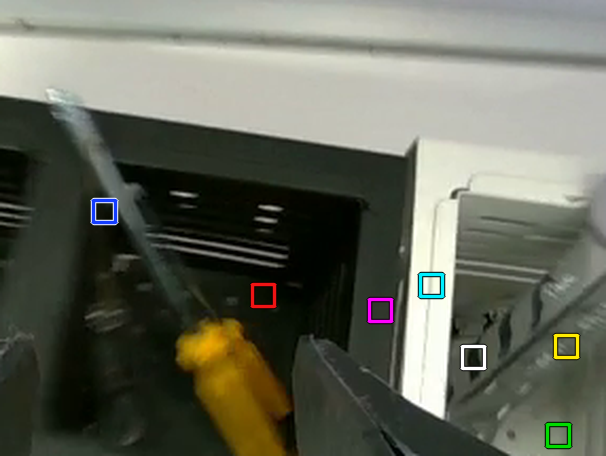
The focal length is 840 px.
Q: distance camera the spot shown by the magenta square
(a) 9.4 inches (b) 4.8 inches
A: a
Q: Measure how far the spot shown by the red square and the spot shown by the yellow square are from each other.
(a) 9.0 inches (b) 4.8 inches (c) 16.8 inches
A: b
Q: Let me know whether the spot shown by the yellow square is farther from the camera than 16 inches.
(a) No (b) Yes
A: a
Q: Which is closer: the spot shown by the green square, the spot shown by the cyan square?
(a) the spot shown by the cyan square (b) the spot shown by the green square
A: a
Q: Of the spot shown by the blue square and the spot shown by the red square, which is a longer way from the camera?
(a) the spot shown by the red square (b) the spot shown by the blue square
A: a
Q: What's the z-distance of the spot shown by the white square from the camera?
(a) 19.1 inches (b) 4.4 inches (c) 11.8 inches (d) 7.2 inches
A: c
